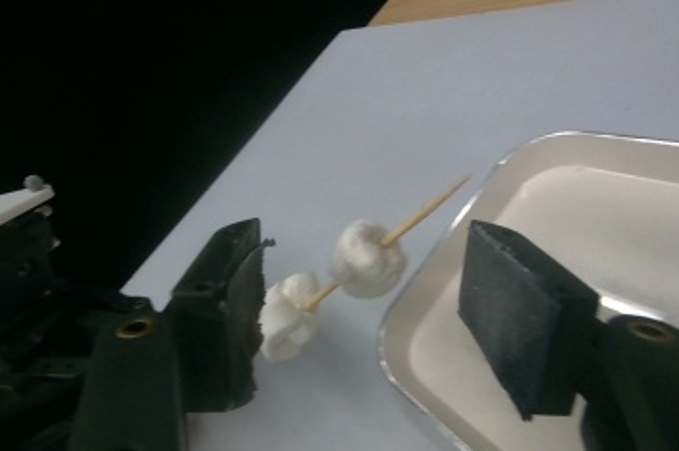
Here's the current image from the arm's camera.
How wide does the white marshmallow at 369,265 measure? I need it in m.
About 0.020 m across.
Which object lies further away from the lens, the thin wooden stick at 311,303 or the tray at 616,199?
Probably the tray.
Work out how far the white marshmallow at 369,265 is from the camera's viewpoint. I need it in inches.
It's roughly 4.2 in from the lens.
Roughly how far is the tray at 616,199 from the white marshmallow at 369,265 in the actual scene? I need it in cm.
Approximately 14.9 cm.
